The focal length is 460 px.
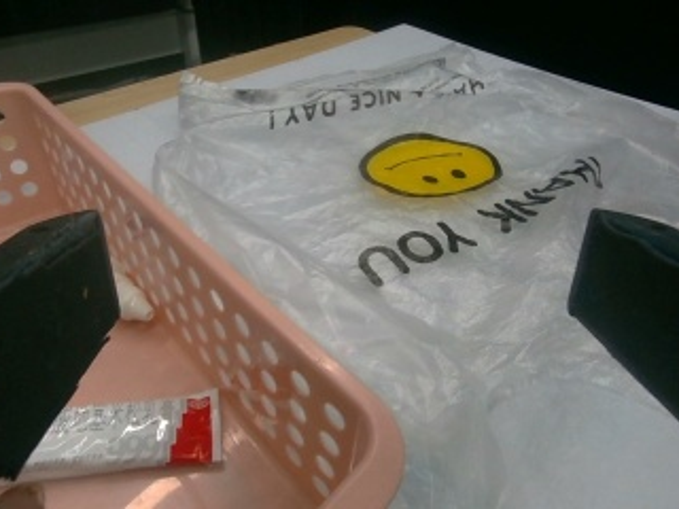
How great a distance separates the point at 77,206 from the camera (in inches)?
10.26

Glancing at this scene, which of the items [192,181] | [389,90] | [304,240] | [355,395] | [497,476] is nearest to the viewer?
[355,395]

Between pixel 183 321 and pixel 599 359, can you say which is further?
pixel 599 359

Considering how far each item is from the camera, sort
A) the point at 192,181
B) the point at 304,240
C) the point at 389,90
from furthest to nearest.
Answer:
the point at 389,90
the point at 192,181
the point at 304,240

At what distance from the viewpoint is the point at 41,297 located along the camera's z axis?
0.06 m

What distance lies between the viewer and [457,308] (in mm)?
257

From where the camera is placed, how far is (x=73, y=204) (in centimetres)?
26.8

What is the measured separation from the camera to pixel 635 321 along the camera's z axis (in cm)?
7.2

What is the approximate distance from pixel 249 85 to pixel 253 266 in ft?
0.88

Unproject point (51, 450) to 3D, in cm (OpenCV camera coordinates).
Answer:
(-11.0, 7.5, 17.0)

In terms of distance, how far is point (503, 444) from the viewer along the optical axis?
0.20 metres

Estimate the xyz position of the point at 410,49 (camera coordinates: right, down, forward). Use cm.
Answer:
(8.6, -25.0, 56.3)

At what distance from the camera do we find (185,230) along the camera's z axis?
169mm

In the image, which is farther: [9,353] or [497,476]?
[497,476]

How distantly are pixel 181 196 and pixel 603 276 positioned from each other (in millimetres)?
279

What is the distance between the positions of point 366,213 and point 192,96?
21.5cm

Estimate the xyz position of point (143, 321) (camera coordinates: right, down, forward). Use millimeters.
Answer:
(-102, 35, 234)

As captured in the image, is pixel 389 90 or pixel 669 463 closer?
pixel 669 463

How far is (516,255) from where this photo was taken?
29.3 centimetres

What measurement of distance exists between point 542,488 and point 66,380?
0.618ft

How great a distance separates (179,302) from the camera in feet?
0.64

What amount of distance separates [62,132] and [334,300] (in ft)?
0.54

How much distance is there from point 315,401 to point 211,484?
0.244 feet
